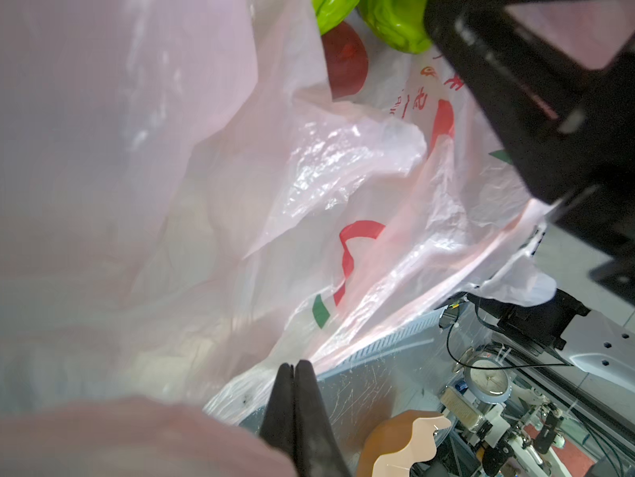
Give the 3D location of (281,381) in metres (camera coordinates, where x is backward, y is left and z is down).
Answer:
(-0.081, 0.011, 0.040)

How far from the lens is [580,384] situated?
650mm

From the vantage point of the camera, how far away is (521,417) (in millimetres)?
1153

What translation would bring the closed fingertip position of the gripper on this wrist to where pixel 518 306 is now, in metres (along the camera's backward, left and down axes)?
(-0.315, -0.295, 0.042)

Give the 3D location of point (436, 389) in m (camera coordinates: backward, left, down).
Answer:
(-0.679, -0.282, 0.337)

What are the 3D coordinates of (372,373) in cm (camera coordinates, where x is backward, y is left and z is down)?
(-43.2, -8.3, 19.5)

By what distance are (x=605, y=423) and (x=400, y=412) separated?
1.341 feet

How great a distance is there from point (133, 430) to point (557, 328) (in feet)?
1.544

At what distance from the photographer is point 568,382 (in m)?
0.663

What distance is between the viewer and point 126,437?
5.9cm

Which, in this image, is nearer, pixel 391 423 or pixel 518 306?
pixel 518 306

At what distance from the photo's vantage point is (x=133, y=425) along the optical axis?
6.4cm

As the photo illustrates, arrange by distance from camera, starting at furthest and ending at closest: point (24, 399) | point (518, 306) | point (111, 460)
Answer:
point (518, 306)
point (24, 399)
point (111, 460)

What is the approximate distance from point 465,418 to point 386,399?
299 mm

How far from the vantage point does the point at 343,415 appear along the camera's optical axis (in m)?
0.434

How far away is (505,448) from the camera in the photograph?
115.4 cm

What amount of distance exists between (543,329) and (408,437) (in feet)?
0.921

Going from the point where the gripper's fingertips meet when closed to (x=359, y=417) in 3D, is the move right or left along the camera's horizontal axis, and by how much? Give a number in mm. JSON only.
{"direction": "right", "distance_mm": 78}

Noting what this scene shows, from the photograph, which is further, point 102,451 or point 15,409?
point 15,409

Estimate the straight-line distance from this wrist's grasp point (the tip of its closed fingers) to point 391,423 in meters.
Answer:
0.538

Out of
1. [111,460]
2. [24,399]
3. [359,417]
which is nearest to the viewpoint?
[111,460]

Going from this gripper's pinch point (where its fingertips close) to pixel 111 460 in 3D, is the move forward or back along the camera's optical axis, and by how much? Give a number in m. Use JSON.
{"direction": "back", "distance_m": 0.041}

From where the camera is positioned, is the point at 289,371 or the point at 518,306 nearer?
the point at 289,371

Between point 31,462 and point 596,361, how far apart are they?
1.708 feet

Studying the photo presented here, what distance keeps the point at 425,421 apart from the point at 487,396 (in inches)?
9.88

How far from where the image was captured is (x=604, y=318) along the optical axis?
0.350m

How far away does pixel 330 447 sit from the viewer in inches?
2.44
